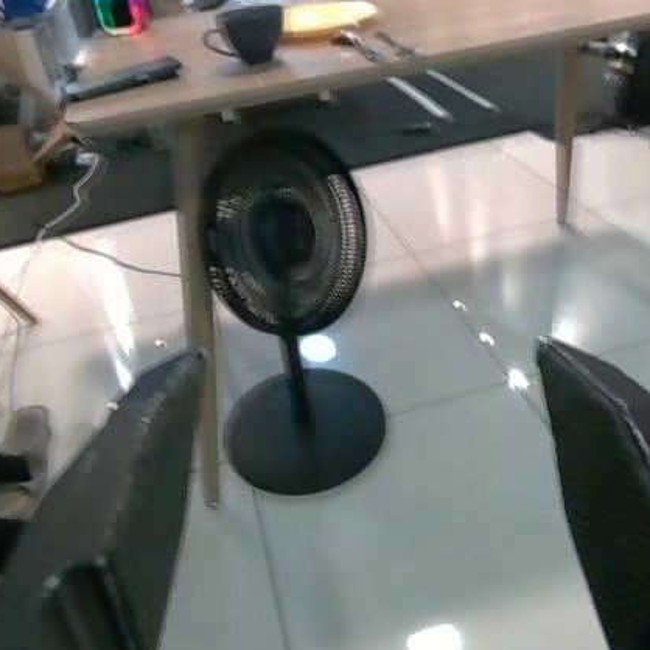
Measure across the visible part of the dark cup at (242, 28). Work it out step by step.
Physical size ≈ 6.7 cm
Opposite edges: (242, 5), (242, 59)
Size in the image = 59 - 5 = 54 px
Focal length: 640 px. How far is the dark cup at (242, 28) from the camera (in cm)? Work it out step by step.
Distance = focal length × physical size / size in the image = 640 × 6.7 / 54 = 79.4 cm
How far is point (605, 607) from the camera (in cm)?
8.4
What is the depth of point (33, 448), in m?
1.250
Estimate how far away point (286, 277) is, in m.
0.968
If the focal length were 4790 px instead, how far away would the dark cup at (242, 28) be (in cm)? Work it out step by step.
Distance = focal length × physical size / size in the image = 4790 × 6.7 / 54 = 594.3 cm
